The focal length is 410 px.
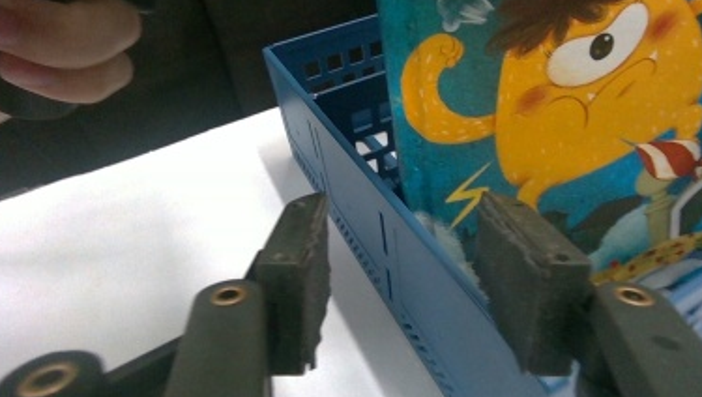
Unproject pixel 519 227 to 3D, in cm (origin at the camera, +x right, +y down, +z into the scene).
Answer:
(3.4, 0.6, 8.1)

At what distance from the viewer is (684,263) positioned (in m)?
0.18

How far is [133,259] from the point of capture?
0.27 meters

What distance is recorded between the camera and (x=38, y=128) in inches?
36.08

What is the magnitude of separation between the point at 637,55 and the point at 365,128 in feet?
0.45

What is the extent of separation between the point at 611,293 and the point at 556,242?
0.01 m

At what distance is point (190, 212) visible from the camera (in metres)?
0.30

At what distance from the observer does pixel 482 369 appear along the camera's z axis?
125 mm

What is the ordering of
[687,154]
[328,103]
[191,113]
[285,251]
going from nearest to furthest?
[285,251] < [687,154] < [328,103] < [191,113]

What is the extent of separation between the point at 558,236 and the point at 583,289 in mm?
12

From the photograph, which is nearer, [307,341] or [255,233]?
[307,341]

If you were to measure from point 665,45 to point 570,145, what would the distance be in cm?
4.3

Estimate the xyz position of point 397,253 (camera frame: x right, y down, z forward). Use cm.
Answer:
(1.9, 2.2, 16.3)

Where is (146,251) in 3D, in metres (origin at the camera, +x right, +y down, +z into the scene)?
(-0.134, 0.035, 0.272)

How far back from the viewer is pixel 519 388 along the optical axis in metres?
0.09

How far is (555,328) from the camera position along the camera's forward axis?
7.2 centimetres

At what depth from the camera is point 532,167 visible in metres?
0.15

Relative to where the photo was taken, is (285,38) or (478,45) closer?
(478,45)

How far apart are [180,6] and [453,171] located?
3.192 feet

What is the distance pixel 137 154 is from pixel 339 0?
64.5 centimetres

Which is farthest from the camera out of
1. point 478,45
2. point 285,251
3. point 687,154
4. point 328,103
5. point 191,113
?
point 191,113

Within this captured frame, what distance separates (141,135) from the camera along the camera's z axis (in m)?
1.03

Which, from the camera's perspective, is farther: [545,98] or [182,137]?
[182,137]
